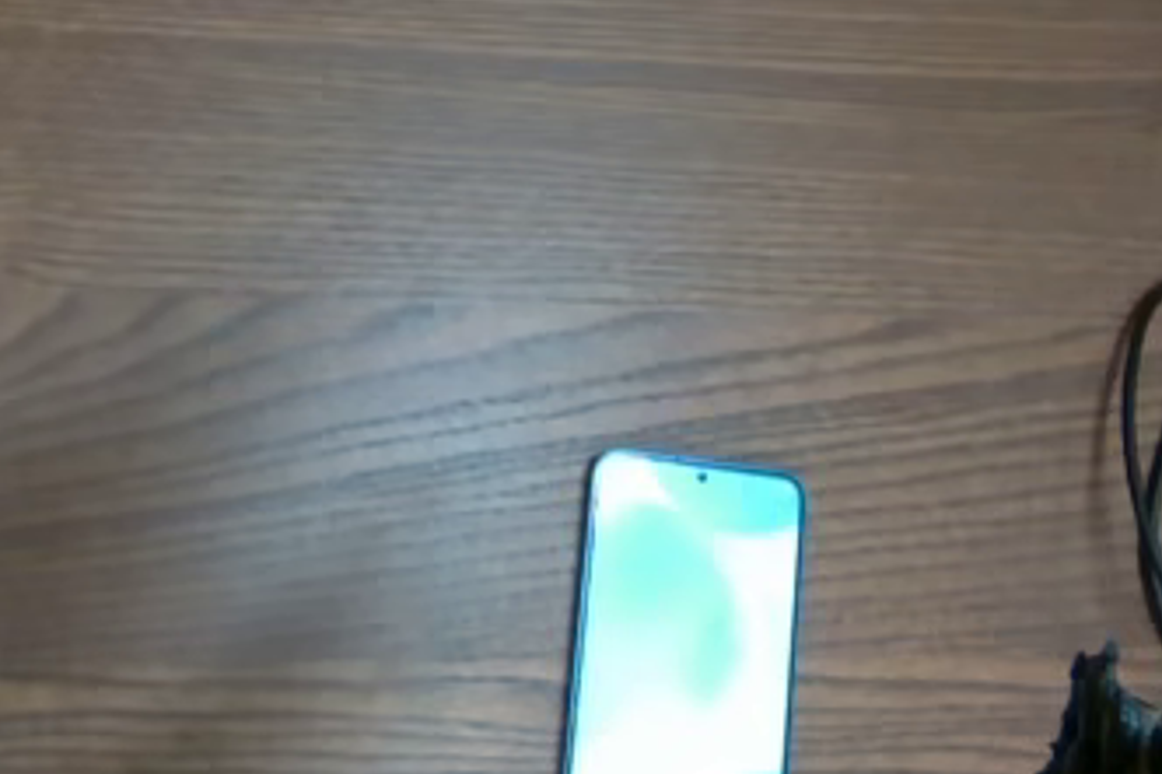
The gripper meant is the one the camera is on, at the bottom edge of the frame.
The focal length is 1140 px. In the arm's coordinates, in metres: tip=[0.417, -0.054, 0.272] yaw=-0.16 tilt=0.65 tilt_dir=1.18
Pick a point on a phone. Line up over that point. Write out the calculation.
Phone: at (694, 537)
Going straight down, the gripper lands at: (281, 614)
Gap right in the picture ≈ 0.137 m
Gap up in the picture ≈ 0.026 m
Picture right, in the arm's axes = (cos(yaw), sin(yaw)) = (cos(-0.16), sin(-0.16)) = (0.987, -0.159)
Picture up, in the arm's axes = (-sin(yaw), cos(yaw)) = (0.159, 0.987)
Move = gap right * picture right + gap up * picture up = 0.137 * (0.987, -0.159) + 0.026 * (0.159, 0.987) = (0.139, 0.004) m
New position = tip + move = (0.417, -0.054) + (0.139, 0.004) = (0.556, -0.050) m
Length of the move = sqrt(0.139^2 + 0.004^2) = 0.139 m
Already lined up (within 0.02 m)? 0.139 >= 0.02, so no
